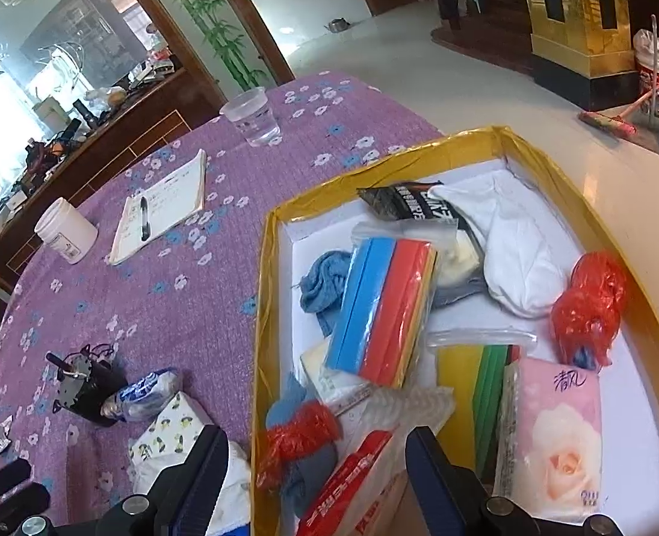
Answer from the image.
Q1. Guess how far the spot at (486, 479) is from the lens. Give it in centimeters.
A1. It's 14.5 centimeters away.

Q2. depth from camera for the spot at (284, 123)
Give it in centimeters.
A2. Looks like 56.3 centimeters.

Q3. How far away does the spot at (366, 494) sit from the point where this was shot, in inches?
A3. 5.6 inches or so.

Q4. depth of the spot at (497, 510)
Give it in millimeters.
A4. 63 millimeters.

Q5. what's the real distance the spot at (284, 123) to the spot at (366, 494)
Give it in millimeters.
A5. The distance is about 545 millimeters.

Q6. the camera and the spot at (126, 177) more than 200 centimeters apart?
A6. no

